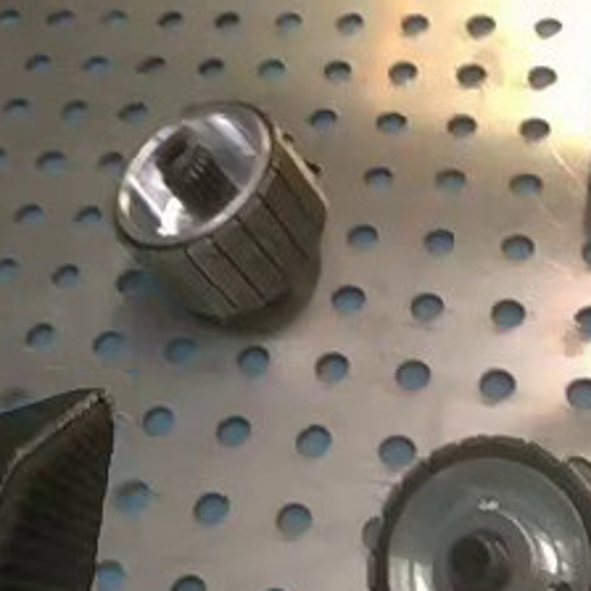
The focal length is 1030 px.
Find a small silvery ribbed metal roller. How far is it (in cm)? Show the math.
Location: (217, 201)
Endpoints: (162, 279), (292, 149)
Apparent size = √((292 - 162)² + (279 - 149)²) = 184 px
Physical size ≈ 3.4 cm
Distance = focal length · physical size / apparent size = 1030 · 3.4 / 184 = 19.0 cm
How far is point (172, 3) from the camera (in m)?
0.25
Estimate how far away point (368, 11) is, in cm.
23.8
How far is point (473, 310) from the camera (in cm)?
19.0
